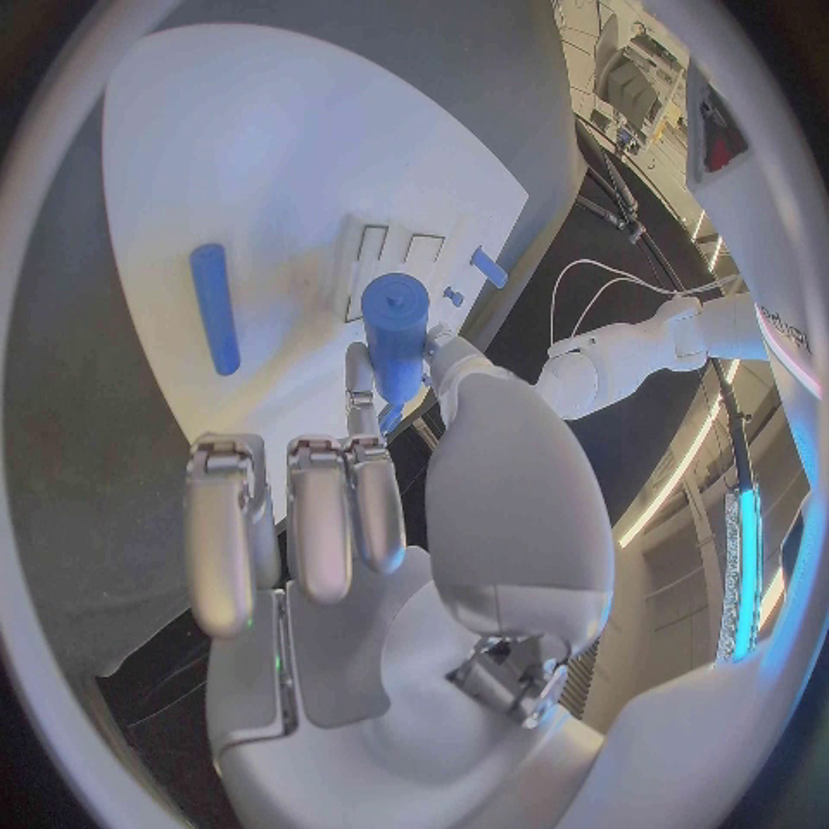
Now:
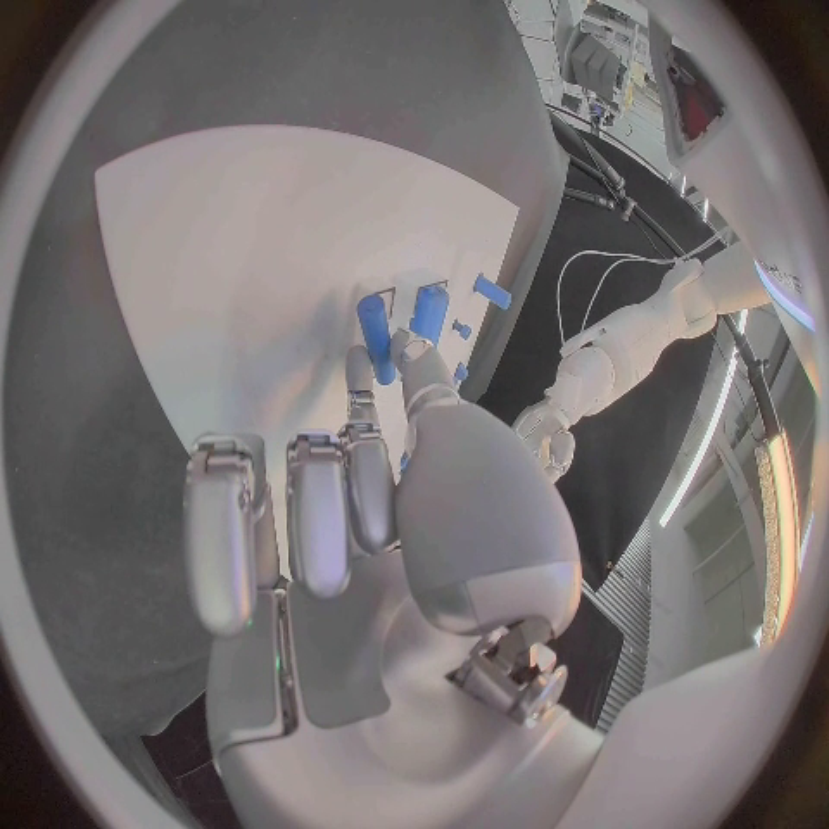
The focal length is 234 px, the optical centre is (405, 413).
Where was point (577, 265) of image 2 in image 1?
[578, 270]
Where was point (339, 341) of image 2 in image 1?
[325, 269]
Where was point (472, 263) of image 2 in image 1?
[472, 232]
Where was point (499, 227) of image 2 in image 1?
[506, 206]
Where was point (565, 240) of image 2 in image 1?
[570, 246]
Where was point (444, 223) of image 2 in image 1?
[450, 181]
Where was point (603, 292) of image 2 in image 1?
[599, 304]
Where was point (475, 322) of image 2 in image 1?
[469, 294]
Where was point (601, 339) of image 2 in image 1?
[590, 348]
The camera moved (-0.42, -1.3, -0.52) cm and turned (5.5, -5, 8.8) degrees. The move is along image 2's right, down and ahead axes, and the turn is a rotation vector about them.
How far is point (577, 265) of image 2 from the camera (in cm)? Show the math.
In image 1: (578, 270)
Lens distortion: too large to triangulate
Estimated depth ≈ 52.5 cm
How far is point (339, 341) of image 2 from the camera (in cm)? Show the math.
In image 1: (325, 269)
Lens distortion: too large to triangulate
Estimated depth ≈ 13.7 cm
